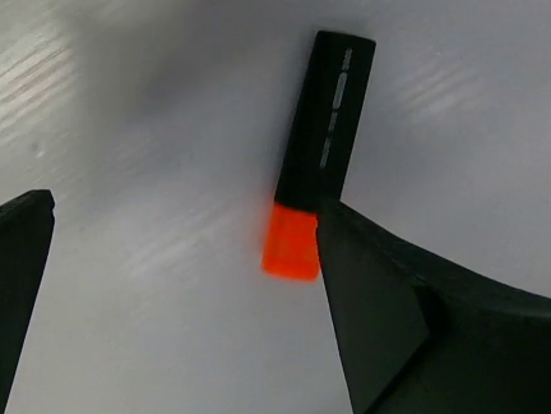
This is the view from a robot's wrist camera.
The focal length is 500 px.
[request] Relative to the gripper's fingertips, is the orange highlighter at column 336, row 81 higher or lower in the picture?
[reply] higher
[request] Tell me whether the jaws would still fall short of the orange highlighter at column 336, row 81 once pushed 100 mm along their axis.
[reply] no
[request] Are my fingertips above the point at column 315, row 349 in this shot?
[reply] yes
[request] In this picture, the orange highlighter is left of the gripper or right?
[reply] right
